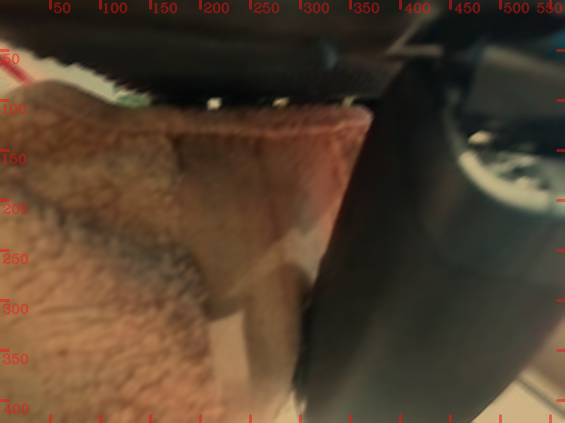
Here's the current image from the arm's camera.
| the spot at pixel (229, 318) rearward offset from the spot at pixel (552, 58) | 0.027 metres |
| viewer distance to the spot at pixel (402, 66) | 0.065 metres |
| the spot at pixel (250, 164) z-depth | 0.080 metres |
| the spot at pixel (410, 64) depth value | 0.063 metres |
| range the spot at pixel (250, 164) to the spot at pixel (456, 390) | 0.052 metres |
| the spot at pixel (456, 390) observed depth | 0.071 metres |
